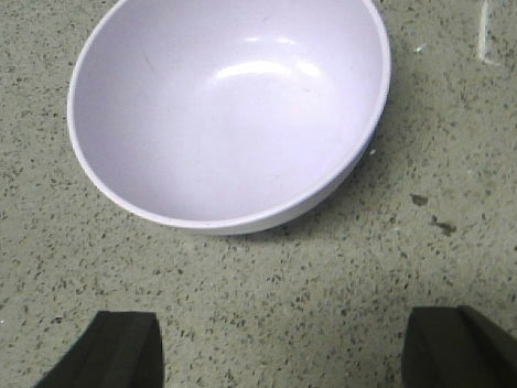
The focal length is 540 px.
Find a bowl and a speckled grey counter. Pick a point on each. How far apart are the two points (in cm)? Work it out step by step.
Bowl: pixel (229, 88), depth ≈ 27.3 cm
Speckled grey counter: pixel (503, 176), depth ≈ 24.6 cm
Gap in the image plane ≈ 13.3 cm
Depth gap = 27.3 - 24.6 = 2.7 cm
Straight-line distance = sqrt(gap in the image plane^2 + depth gap^2) = sqrt(13.3^2 + 2.7^2) = 13.6 cm
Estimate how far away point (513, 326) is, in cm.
22.1
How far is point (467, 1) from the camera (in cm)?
28.6
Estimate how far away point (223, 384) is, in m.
0.233
